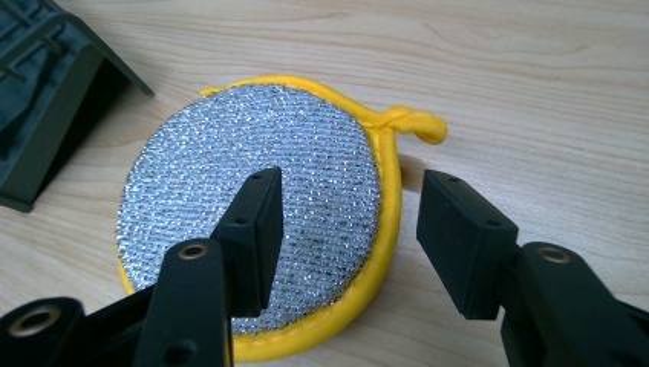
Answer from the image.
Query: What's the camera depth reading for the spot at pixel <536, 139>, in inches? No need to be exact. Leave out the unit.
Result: 6
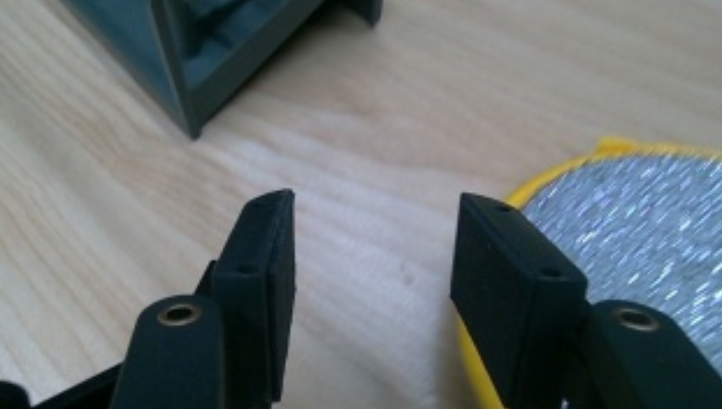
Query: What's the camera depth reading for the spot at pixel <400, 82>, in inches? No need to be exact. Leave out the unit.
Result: 8
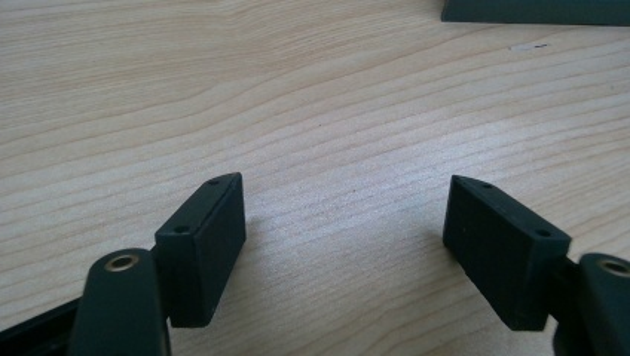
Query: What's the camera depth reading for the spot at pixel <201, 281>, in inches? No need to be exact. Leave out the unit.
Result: 3
